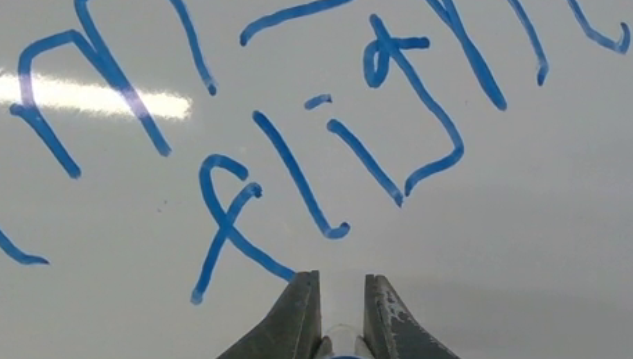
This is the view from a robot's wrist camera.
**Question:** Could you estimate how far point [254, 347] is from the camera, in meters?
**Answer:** It's roughly 0.095 meters from the lens.

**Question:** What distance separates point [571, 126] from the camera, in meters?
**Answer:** That's 0.200 meters.

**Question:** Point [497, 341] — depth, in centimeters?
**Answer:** About 19.9 centimeters.

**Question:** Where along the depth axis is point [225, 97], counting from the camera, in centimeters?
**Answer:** 19.0 centimeters, roughly.

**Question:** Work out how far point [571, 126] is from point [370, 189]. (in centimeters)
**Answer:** Close to 7.3 centimeters.

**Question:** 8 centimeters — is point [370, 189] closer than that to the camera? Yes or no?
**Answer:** No.

